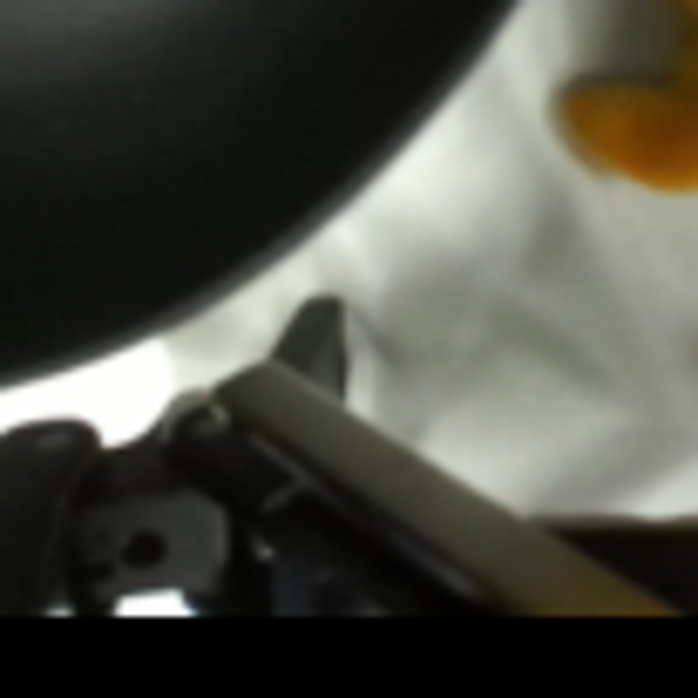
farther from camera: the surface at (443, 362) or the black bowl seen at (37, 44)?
the surface at (443, 362)
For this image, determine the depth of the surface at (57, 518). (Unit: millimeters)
92 mm
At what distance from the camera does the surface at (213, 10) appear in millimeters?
129 mm
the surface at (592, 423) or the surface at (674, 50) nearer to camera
the surface at (674, 50)
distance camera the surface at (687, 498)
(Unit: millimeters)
159 mm
